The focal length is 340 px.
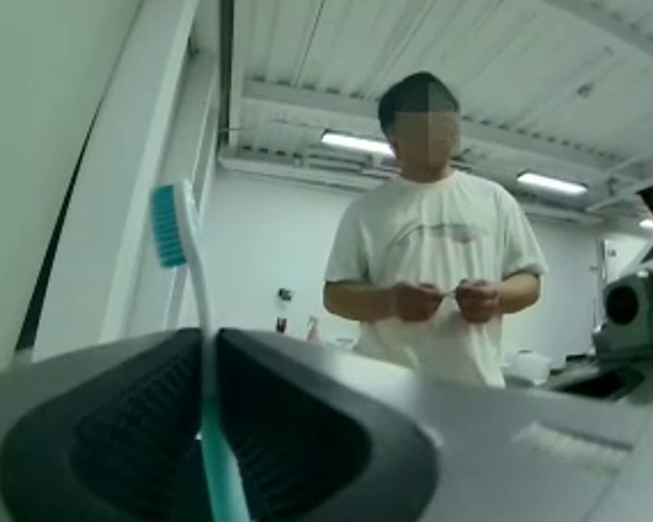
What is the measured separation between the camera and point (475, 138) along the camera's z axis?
3.490 meters

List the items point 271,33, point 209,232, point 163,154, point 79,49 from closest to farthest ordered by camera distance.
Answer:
point 79,49 → point 163,154 → point 271,33 → point 209,232

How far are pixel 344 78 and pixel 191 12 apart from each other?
194.6 centimetres

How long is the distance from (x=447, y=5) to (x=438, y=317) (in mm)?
2178

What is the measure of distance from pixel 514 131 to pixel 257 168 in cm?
297.5

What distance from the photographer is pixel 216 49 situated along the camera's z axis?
1.964 metres

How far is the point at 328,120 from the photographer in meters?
3.248

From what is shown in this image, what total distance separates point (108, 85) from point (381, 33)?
2104 mm

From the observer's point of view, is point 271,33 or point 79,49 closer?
point 79,49

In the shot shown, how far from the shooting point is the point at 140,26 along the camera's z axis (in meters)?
0.917

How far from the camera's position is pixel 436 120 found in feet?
2.814

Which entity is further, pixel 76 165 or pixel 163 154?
pixel 163 154

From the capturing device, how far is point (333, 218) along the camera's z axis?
447.4cm

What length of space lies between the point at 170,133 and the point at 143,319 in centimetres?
113.4

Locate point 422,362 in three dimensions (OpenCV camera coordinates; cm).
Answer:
(22.0, 23.1, 82.8)

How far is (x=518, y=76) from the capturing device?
269.4cm

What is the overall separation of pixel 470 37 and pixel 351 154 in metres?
2.101

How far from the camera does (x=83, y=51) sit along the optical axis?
0.661m

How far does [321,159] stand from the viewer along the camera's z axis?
13.887 feet

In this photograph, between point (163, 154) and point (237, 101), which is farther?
point (237, 101)

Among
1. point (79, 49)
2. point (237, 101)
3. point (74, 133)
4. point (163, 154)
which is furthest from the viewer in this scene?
point (237, 101)

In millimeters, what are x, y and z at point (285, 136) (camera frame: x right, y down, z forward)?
(-423, -1399, 3734)

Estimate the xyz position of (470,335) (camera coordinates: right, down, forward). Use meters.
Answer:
(0.331, 0.175, 0.834)
